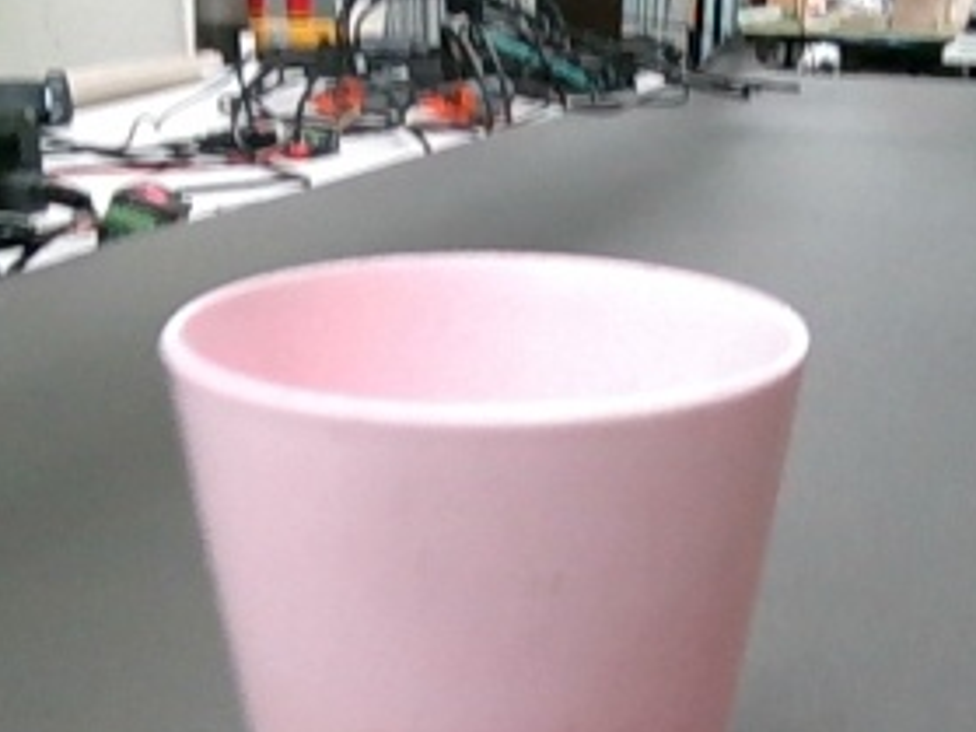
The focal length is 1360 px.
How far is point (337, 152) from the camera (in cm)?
99.6
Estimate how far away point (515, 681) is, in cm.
14.4
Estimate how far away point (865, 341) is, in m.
0.488
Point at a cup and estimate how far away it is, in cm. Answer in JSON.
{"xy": [484, 611], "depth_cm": 13.9}
